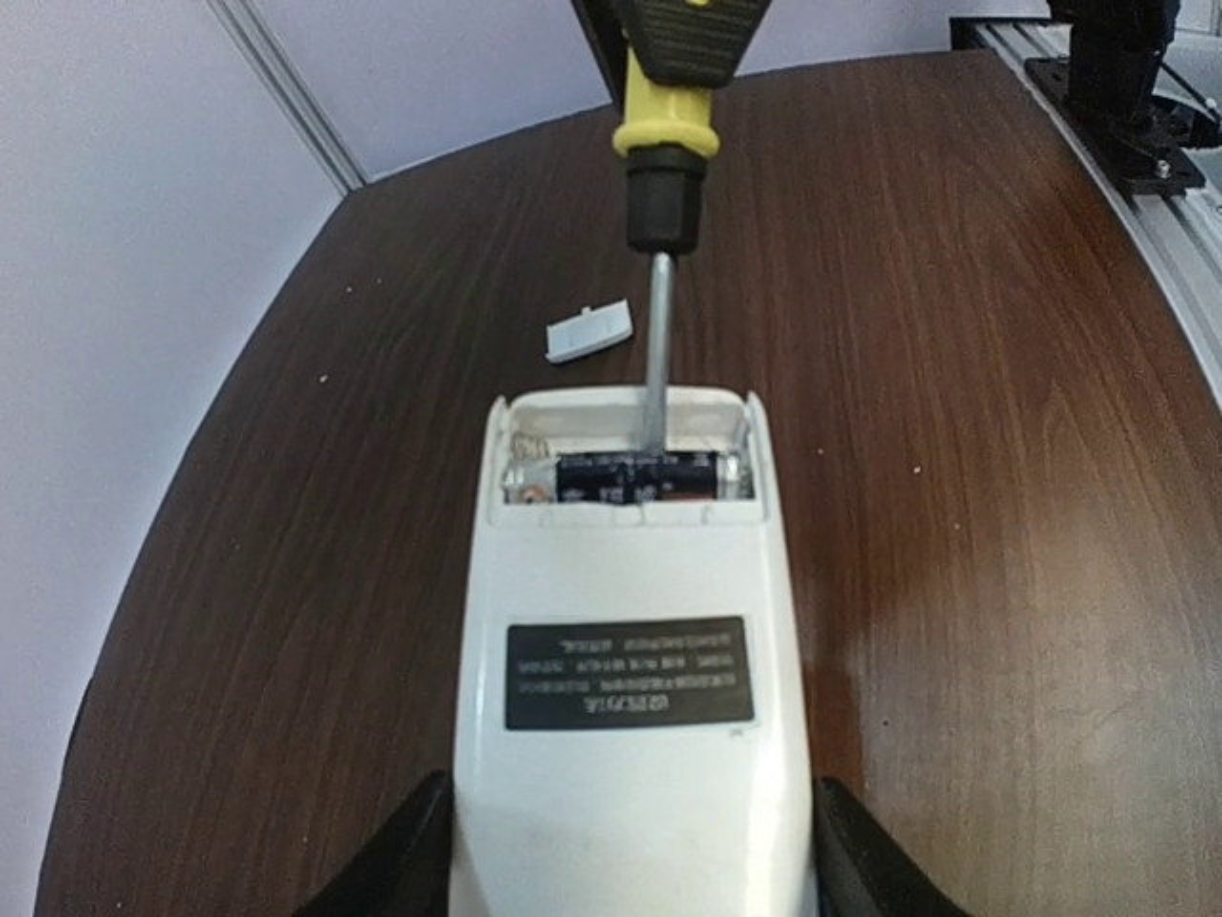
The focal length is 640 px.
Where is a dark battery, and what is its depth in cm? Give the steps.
Pixel: (621, 478)
Edge pixels: (556, 479), (716, 476)
Size in the image = √((716 − 556)² + (479 − 476)²) = 160 px
Actual size ≈ 2.8 cm
Distance from the camera = focal length × actual size ÷ size in the image = 640 × 2.8 ÷ 160 = 11.2 cm
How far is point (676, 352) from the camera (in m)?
0.326
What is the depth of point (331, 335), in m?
0.469
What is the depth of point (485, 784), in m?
0.083
